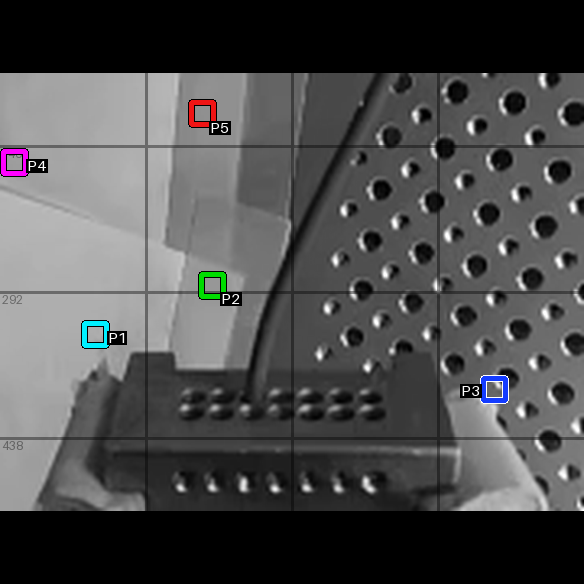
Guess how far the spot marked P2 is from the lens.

397 millimetres.

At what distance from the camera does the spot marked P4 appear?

413 millimetres.

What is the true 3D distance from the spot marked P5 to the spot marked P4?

93 millimetres.

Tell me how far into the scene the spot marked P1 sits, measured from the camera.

427 millimetres.

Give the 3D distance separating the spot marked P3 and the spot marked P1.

173 millimetres.

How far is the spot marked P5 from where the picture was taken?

375 millimetres.

